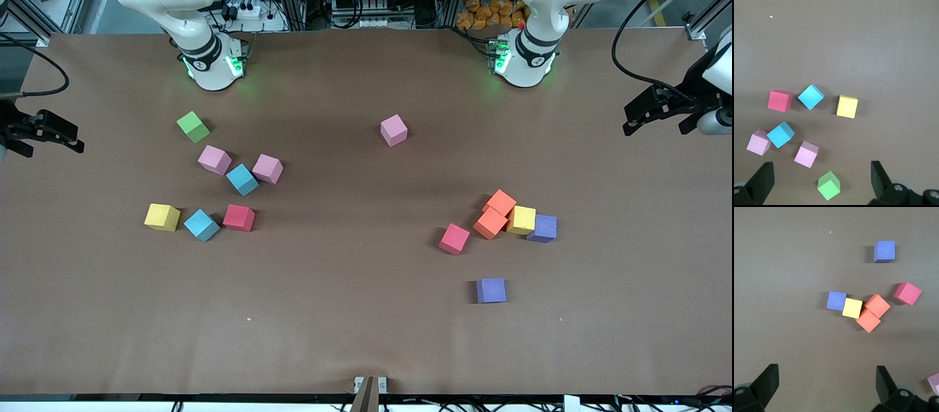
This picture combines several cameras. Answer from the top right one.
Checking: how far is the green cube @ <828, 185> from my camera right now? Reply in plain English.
The z-distance from the camera to the green cube @ <828, 185> is 58.8 centimeters.
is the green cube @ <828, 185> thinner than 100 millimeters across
Yes.
